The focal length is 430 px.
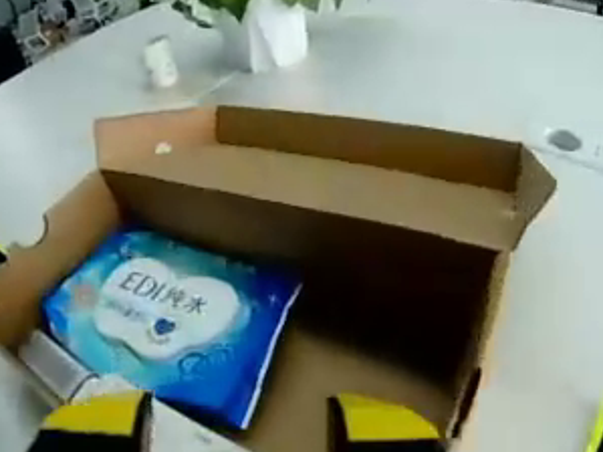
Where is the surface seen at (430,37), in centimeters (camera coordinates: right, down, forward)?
(22.6, -30.9, 64.4)

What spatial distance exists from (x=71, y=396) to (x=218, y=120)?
29.8cm

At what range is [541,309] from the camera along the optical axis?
0.807 feet

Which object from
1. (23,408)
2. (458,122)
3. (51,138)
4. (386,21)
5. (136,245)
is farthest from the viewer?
(386,21)

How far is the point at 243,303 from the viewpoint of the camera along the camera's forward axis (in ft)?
0.860

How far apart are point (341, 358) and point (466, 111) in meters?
0.325

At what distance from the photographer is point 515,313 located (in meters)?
0.249

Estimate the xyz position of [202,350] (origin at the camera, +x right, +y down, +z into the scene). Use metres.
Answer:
(-0.057, 0.074, 0.241)

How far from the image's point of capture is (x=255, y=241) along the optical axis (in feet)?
0.868

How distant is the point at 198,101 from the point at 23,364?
45.1cm

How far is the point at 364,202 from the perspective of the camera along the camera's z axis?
0.246m

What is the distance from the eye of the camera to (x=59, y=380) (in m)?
0.229

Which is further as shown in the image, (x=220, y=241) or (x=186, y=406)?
(x=220, y=241)

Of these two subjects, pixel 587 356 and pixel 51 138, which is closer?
pixel 587 356

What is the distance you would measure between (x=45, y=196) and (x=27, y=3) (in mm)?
6127

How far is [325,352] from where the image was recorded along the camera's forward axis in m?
0.255

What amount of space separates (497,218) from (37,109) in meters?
0.904

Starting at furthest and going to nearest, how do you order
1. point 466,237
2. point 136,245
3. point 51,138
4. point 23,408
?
point 51,138
point 136,245
point 23,408
point 466,237

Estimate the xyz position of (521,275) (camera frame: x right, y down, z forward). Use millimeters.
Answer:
(155, 36, 270)

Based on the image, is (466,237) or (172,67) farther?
(172,67)

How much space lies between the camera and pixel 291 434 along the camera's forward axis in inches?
8.55

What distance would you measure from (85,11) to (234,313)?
229.26 inches

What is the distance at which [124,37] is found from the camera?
3.792ft
